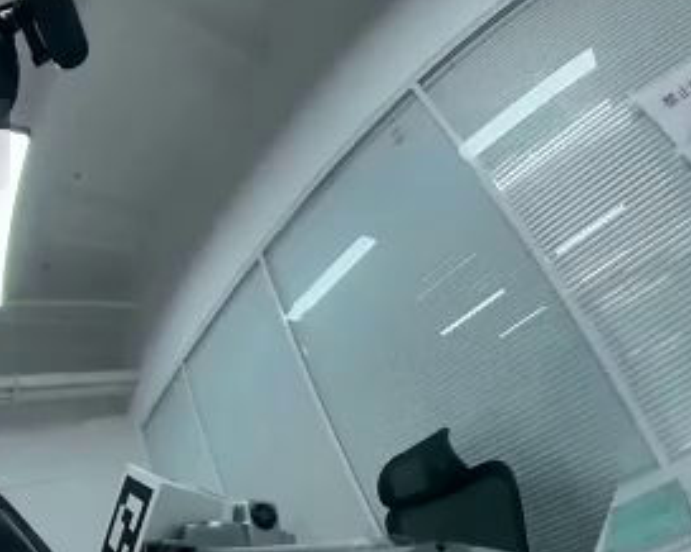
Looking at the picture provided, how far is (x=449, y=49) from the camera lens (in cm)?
142.3

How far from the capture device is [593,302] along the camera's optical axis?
0.93 m

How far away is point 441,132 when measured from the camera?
140.8cm

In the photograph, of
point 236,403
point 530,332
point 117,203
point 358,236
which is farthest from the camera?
point 117,203

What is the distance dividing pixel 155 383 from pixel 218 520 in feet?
9.88

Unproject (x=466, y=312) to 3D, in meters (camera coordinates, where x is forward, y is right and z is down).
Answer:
(1.204, 0.393, 0.113)

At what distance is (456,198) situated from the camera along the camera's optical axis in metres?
1.31

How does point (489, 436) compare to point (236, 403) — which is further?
point (236, 403)

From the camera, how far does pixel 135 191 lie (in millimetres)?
2733

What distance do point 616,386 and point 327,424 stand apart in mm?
1133

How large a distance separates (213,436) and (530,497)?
1851 mm

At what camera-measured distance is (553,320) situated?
1.00 metres

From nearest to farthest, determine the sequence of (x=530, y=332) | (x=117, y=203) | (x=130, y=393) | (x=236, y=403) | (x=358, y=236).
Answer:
(x=530, y=332) < (x=358, y=236) < (x=236, y=403) < (x=117, y=203) < (x=130, y=393)

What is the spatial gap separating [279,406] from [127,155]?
199.2 cm

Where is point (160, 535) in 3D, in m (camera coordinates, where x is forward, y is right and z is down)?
(0.180, -0.111, 0.134)

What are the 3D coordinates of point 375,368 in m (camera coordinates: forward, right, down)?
(1.420, 0.107, 0.346)

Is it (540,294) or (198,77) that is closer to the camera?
(540,294)

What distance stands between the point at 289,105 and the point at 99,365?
2.85m

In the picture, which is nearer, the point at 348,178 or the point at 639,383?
the point at 639,383

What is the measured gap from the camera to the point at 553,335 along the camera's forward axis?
994 millimetres

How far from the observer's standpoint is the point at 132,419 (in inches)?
122.14

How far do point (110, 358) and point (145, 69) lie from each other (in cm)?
240.7

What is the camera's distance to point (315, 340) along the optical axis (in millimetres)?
1666
